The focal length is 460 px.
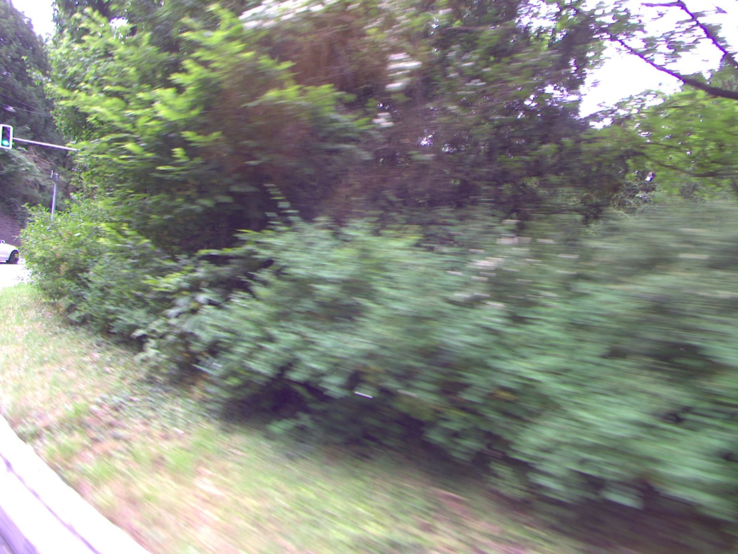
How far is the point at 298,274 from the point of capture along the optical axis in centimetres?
328

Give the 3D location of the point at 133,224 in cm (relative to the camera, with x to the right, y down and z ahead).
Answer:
(-315, -67, 617)

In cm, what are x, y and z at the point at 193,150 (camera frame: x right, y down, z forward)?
(-184, -127, 487)

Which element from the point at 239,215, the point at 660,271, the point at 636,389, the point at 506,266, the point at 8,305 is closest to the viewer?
the point at 636,389

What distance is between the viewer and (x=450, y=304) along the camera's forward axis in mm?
3522

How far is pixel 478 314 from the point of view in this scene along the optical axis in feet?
11.5

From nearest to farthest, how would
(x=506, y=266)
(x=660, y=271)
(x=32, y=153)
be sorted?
(x=660, y=271), (x=506, y=266), (x=32, y=153)

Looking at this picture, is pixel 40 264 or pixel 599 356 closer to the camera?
pixel 599 356

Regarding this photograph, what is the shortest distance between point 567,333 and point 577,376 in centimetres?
65

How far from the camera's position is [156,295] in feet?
16.6

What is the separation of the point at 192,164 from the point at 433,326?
2.95 meters

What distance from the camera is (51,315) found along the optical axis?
7.70 m

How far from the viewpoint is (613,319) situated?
2718 millimetres

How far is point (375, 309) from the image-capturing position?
3350 mm

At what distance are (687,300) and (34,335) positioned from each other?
23.3 ft

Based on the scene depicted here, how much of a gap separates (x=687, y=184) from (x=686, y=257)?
518mm

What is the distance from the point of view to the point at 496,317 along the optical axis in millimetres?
3244

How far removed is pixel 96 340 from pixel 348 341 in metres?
4.18

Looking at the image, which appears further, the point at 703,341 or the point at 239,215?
the point at 239,215

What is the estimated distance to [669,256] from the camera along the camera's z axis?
2.78 m

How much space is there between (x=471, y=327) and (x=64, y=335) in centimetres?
552

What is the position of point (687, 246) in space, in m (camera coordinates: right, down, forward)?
(2.00, -0.18, 2.81)

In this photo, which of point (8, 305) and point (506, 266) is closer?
point (506, 266)
